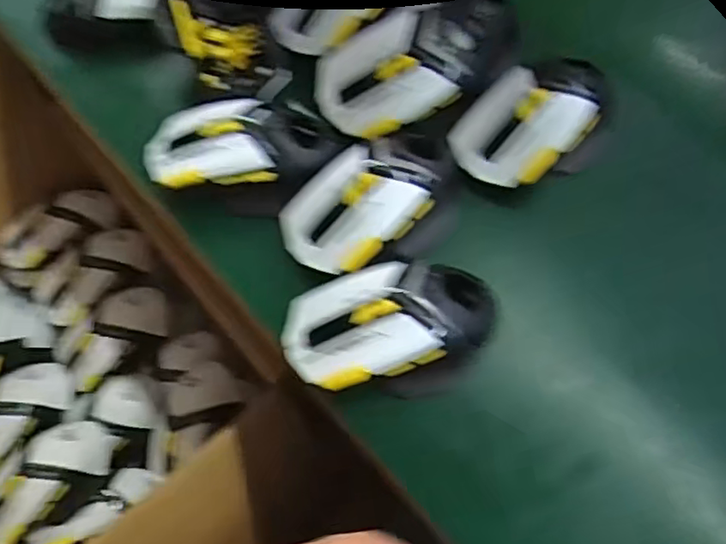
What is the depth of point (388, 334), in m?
0.33
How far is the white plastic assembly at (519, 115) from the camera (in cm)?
39.7
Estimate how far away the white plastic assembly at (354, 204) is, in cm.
37.9
